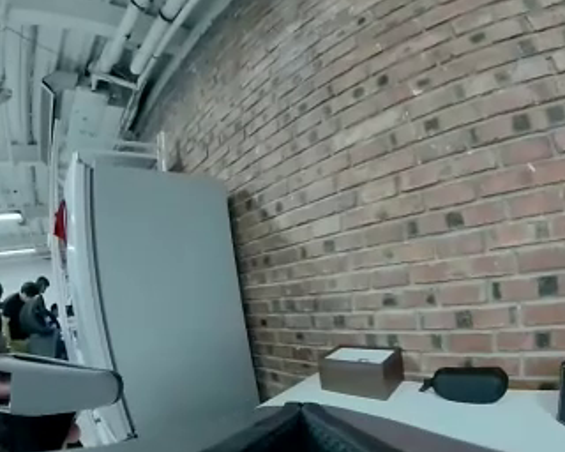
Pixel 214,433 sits 0.069 meters from the camera.
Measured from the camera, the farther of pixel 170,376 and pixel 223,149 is pixel 223,149.
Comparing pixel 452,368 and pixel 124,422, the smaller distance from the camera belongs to pixel 452,368.
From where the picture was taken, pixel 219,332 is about 0.886 meters away.
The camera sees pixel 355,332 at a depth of 0.716 meters.
